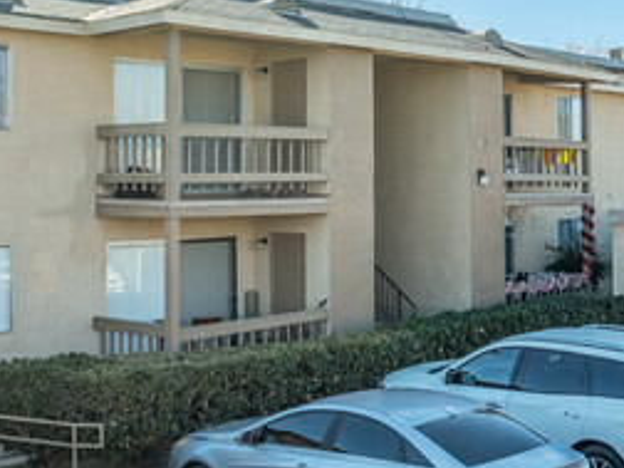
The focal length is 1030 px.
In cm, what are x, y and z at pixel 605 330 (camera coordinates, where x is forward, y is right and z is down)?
(1248, 365, 121)

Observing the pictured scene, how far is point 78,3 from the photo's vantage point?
56.6 feet

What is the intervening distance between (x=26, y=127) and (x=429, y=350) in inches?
269

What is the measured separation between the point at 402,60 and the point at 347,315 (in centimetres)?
512

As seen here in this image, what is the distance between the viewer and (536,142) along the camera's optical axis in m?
19.9

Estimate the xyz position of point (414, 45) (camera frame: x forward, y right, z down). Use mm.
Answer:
(17366, 1749, -3212)

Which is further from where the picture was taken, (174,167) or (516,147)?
(516,147)

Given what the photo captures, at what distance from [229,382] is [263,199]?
3.85m

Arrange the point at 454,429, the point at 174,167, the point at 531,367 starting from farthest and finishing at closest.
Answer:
the point at 174,167
the point at 531,367
the point at 454,429

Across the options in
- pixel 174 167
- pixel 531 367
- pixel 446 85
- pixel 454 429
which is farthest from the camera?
pixel 446 85

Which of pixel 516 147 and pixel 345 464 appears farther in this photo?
pixel 516 147

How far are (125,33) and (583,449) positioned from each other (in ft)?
31.0

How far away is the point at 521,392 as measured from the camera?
11.7 m

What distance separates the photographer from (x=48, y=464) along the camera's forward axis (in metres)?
12.7

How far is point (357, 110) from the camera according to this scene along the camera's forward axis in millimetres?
17283

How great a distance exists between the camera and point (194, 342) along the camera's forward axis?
55.0 feet

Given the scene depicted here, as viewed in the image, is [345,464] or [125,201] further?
[125,201]

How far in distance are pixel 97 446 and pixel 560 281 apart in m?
11.6

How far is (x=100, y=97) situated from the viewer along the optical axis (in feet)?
54.6

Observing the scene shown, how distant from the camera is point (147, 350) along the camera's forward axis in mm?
16229

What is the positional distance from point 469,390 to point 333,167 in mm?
5731

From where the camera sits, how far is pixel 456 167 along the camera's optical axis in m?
18.7

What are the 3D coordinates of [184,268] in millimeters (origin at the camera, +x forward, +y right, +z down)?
(17983, -2101, 572)
